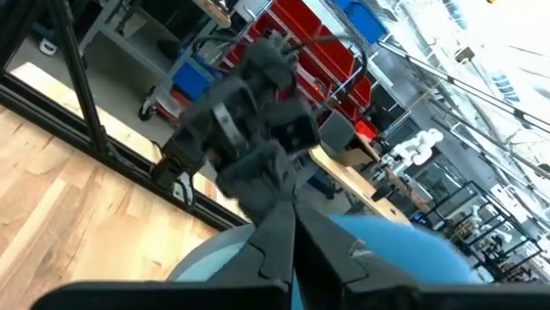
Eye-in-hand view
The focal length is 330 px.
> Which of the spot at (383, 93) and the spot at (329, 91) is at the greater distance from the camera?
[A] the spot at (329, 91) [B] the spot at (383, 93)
B
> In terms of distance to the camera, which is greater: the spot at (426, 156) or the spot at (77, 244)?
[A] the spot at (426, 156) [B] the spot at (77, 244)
A
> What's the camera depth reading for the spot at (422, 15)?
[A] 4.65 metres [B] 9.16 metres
A
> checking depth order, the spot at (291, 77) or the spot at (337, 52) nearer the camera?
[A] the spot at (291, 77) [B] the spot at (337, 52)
A
